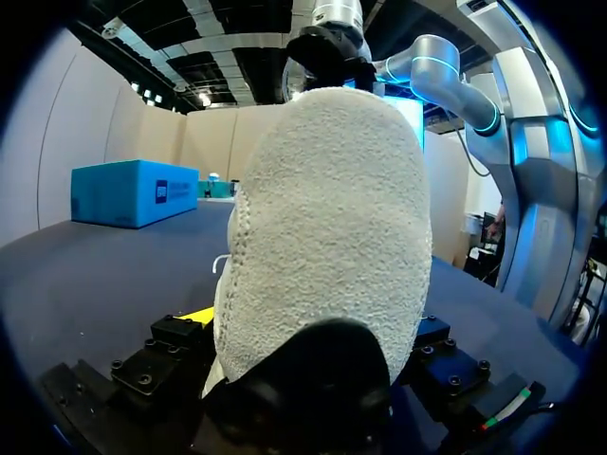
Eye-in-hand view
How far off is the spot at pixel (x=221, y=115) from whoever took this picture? 216 centimeters
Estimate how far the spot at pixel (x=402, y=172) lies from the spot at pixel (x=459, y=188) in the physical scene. 303 centimeters
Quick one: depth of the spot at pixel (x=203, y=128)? 220 centimeters
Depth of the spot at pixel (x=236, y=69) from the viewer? 335 centimeters
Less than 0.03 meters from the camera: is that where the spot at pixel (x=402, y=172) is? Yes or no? no
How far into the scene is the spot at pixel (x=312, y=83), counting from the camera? 25 centimeters
